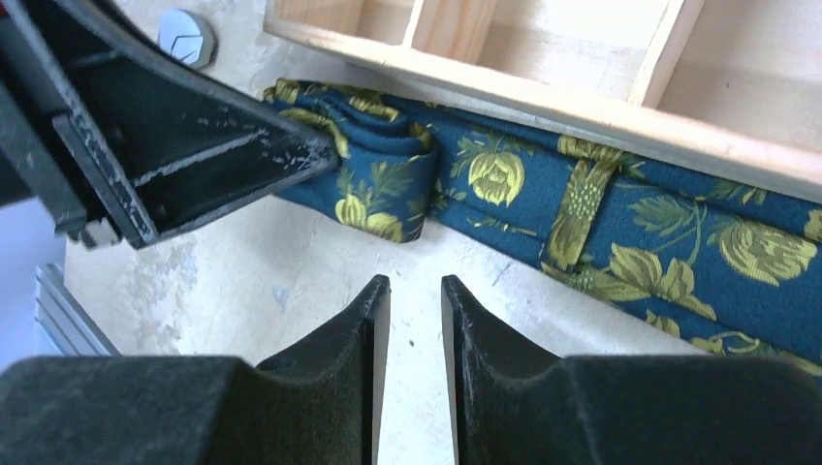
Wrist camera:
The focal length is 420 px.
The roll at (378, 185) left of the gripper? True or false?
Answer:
True
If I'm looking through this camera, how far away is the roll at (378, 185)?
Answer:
17.2 centimetres or so.
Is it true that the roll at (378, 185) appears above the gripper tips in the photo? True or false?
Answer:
True.
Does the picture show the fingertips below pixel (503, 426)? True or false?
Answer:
False.
